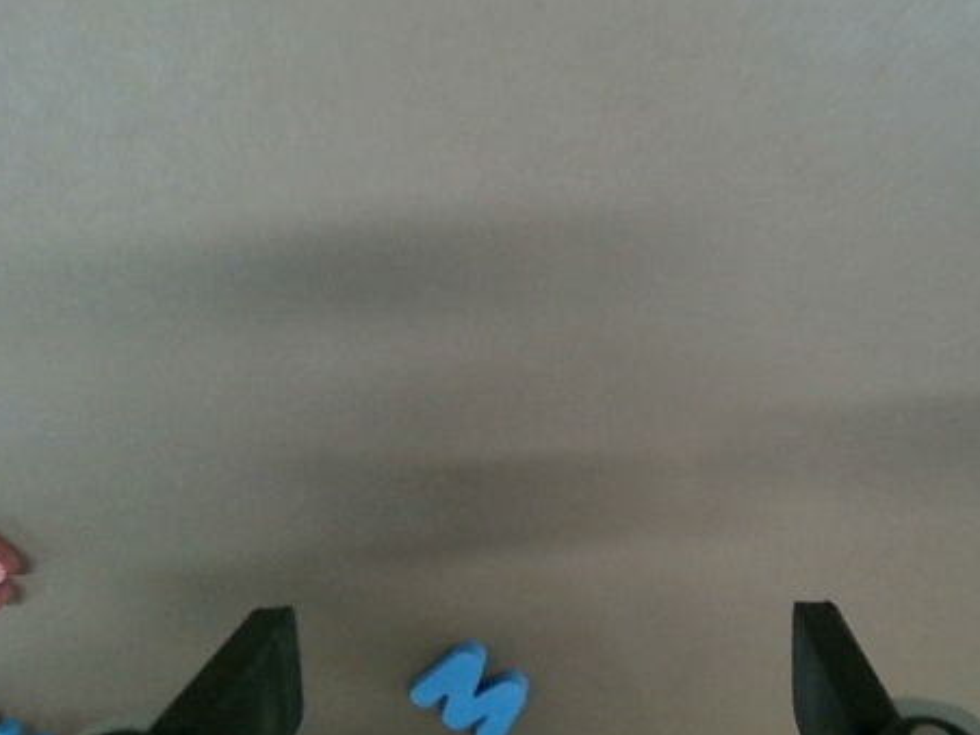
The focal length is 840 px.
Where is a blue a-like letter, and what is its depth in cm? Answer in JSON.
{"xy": [491, 710], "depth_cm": 30.4}
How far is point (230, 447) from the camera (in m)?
0.298
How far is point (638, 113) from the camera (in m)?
0.263
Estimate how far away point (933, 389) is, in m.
0.276
